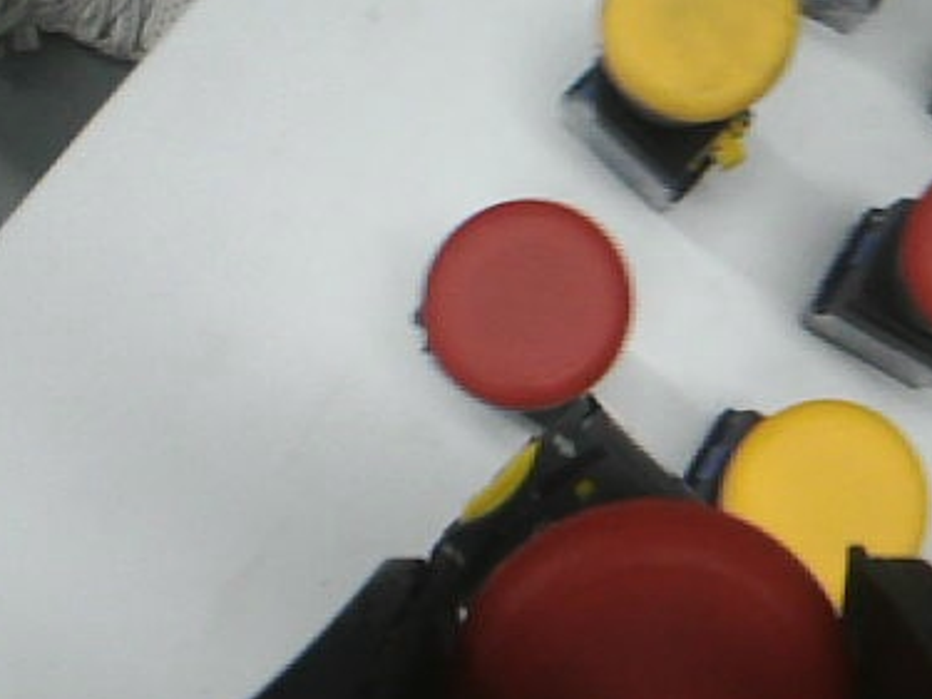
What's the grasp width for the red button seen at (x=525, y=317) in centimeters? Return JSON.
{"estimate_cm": 3.7}

